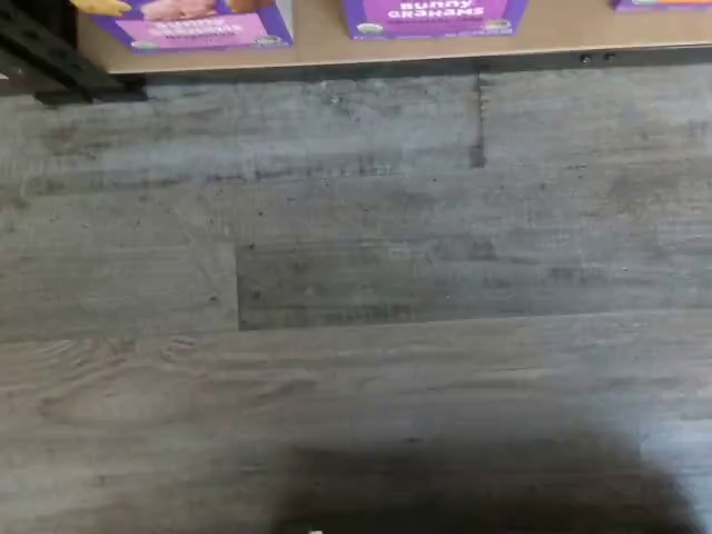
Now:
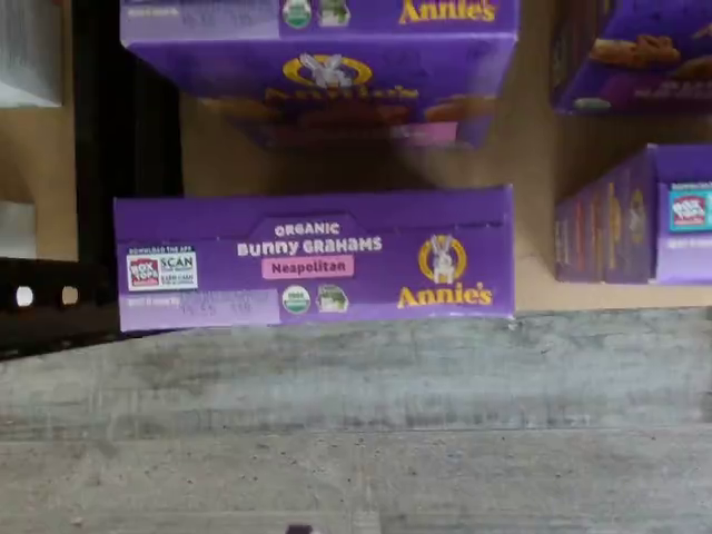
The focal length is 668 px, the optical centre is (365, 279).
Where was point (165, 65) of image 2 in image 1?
out of view
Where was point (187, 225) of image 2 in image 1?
out of view
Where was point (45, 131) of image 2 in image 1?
out of view
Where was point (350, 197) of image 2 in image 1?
out of view
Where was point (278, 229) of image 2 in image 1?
out of view
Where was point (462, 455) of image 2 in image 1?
[297, 199]
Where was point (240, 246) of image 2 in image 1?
out of view
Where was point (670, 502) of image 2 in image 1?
[446, 226]
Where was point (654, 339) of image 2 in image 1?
[436, 108]
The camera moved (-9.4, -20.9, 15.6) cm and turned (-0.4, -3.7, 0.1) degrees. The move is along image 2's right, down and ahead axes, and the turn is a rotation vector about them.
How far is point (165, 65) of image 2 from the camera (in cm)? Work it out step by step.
In image 1: out of view, so can't triangulate
Depth ≈ 25.7 cm
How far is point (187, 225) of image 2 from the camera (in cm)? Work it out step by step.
In image 1: out of view, so can't triangulate
Depth ≈ 23.1 cm
